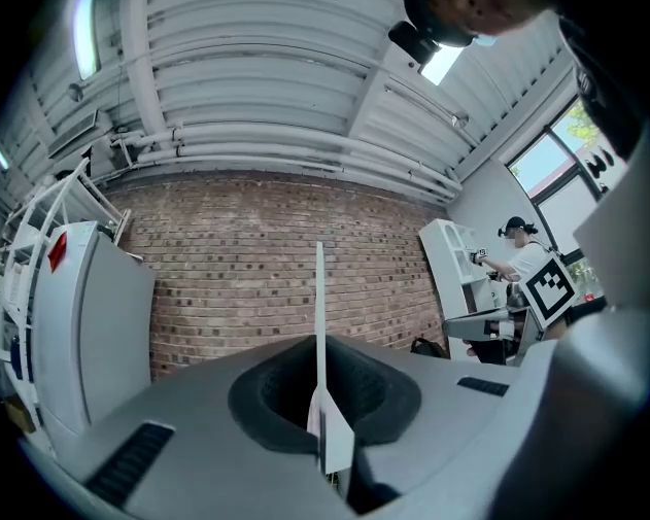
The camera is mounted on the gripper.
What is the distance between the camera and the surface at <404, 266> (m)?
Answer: 1.36 meters.
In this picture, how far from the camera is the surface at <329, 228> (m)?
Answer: 1.27 meters.
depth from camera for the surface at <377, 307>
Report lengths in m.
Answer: 1.12 meters.
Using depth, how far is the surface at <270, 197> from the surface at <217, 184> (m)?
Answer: 0.50 meters.
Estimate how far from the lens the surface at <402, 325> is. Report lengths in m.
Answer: 1.12 meters.
